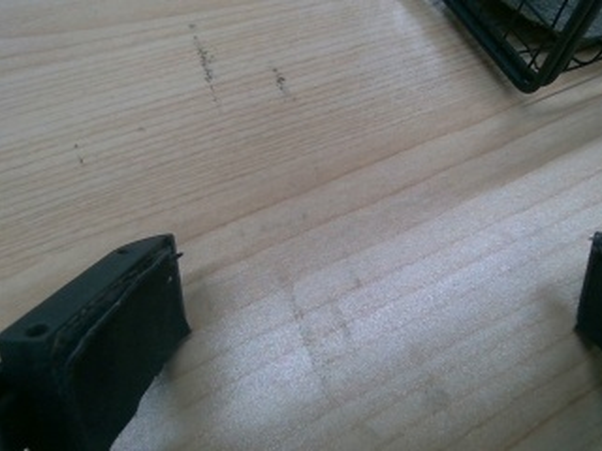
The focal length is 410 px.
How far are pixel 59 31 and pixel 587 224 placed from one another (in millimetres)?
187

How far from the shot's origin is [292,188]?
11.7 cm

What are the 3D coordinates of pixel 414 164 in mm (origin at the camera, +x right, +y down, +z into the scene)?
(33, -18, 117)

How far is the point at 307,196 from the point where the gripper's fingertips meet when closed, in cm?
2.4

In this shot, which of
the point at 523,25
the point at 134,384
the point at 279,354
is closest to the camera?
the point at 134,384

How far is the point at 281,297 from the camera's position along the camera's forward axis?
103mm

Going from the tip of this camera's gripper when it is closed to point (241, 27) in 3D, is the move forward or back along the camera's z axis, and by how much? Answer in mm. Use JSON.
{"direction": "forward", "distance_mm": 38}

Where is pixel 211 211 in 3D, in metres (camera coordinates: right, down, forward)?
(-0.024, -0.004, 0.116)

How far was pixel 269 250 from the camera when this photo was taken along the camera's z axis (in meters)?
0.109

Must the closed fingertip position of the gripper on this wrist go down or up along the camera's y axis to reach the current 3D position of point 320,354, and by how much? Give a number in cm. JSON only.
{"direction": "down", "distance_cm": 2.3}

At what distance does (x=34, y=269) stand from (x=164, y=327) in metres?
0.054

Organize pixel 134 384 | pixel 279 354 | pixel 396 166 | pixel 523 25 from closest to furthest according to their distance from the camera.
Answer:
pixel 134 384
pixel 279 354
pixel 396 166
pixel 523 25

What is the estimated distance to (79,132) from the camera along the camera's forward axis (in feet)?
0.436

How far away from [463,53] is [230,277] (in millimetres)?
107

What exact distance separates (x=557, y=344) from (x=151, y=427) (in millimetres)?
94

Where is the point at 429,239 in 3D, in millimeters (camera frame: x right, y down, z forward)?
(34, 4, 106)

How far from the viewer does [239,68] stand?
0.461 feet

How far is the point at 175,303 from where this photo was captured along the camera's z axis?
84mm

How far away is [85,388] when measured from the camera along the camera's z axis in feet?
0.198

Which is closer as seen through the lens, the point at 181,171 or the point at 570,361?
the point at 570,361

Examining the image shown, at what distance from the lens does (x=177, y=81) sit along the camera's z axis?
5.51 inches

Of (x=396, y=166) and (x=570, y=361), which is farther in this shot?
(x=396, y=166)

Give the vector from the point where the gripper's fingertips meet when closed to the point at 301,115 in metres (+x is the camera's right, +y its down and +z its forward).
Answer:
(-0.019, -0.042, 0.017)

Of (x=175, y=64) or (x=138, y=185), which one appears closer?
(x=138, y=185)

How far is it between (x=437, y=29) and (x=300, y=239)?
3.72 inches

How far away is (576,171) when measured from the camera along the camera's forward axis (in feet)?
0.362

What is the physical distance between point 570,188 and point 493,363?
56mm
